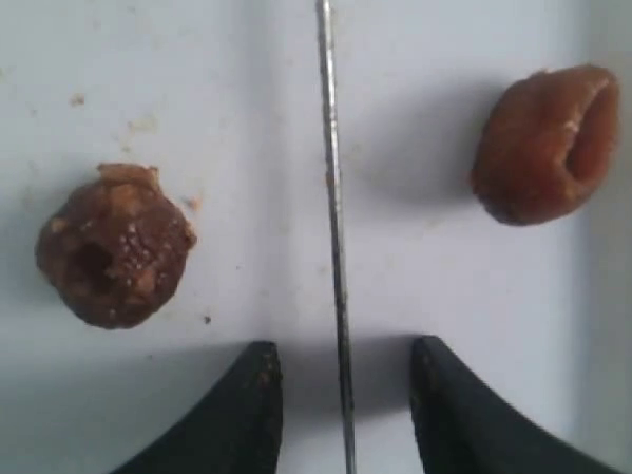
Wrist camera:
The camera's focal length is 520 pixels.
<question>For alignment with the white tray at 200,90, would you move the gripper left or right?</question>
<answer>left</answer>
<question>Calculate the tool-frame translation, excluding approach, that aligns the gripper with the metal skewer at 327,58. Answer in centimetres. Round it.</question>
<answer>0 to the left, 7 up</answer>
